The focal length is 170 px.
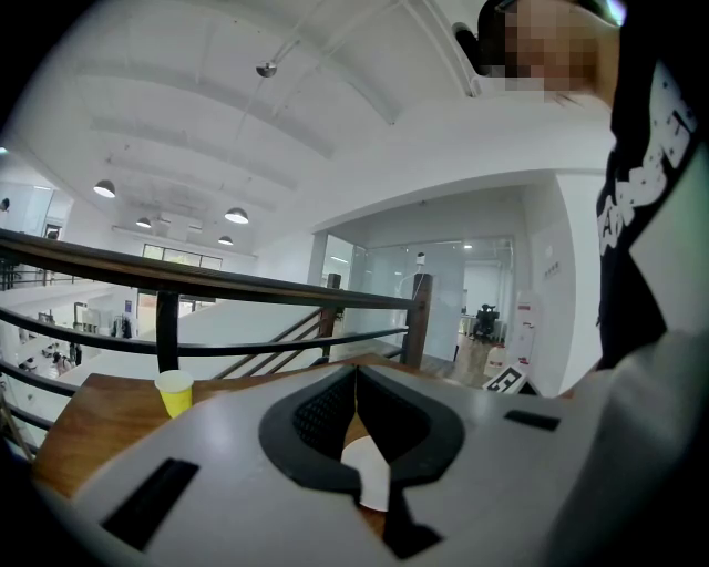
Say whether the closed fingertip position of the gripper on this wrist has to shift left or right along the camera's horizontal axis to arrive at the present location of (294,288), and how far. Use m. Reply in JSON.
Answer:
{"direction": "left", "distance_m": 0.220}

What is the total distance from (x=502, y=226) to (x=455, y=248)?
1.005 meters

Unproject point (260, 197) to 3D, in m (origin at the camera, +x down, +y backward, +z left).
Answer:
(-2.464, -4.202, 2.721)

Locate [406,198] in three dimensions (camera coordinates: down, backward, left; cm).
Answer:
(-99.0, -181.6, -61.4)

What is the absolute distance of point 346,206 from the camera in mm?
2444

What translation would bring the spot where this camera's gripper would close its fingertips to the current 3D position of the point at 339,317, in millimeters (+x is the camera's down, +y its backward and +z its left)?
(948, -4533, 424)

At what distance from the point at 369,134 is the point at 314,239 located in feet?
7.569

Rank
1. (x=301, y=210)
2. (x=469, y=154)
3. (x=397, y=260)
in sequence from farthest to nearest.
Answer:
1. (x=397, y=260)
2. (x=301, y=210)
3. (x=469, y=154)

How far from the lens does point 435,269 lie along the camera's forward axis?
3.346m

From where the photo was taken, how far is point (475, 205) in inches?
101.96

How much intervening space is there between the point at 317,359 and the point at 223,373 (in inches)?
50.33

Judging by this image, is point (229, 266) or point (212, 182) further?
point (229, 266)

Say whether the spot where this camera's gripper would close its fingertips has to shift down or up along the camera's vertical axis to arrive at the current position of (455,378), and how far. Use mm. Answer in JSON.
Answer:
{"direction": "down", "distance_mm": 1409}

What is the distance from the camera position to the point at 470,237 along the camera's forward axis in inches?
109.41

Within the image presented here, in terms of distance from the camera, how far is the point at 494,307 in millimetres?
2733

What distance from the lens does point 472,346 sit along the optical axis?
3183 mm

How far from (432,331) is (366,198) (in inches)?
110.97

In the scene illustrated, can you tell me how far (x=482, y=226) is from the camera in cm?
260.8

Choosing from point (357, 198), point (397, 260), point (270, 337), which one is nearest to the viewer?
point (270, 337)

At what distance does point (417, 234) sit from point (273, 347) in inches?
143.87

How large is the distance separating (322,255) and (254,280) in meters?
3.282

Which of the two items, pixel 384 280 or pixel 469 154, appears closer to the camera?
pixel 469 154

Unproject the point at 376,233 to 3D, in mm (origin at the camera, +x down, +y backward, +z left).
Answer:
(-1278, -4238, -569)

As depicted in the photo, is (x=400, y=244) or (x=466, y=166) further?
(x=400, y=244)

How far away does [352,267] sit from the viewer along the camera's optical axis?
434.7 centimetres

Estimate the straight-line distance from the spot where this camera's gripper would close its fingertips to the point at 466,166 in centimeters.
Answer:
198.7

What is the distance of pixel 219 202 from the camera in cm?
387.4
